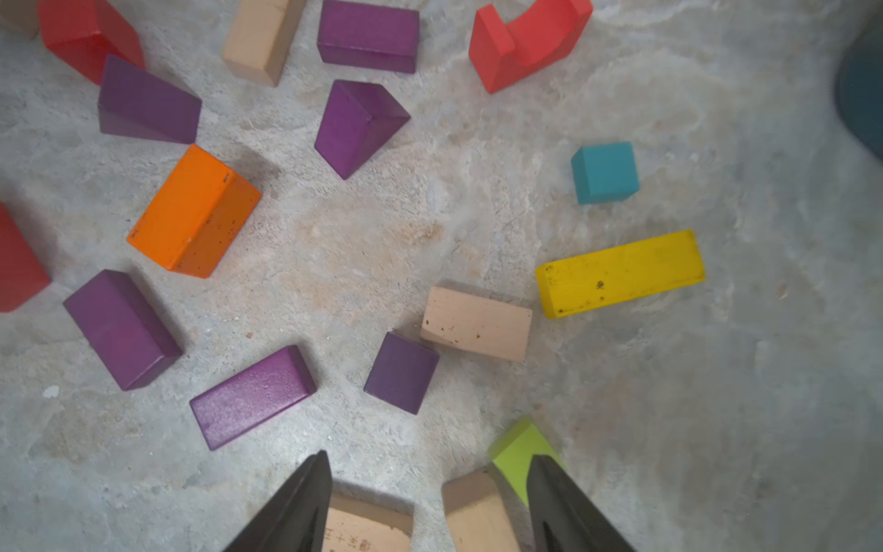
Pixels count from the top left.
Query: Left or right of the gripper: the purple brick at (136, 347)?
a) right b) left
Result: b
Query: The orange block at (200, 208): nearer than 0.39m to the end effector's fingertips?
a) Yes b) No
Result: a
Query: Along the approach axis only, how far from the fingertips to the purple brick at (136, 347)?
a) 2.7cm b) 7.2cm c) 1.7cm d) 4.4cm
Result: b
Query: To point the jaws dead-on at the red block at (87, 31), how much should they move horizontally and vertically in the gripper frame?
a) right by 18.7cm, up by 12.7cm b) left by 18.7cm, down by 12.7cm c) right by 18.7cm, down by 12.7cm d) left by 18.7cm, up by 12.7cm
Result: d
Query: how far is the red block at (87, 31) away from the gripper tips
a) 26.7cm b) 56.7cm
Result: a
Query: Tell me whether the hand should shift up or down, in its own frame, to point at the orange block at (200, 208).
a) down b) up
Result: b
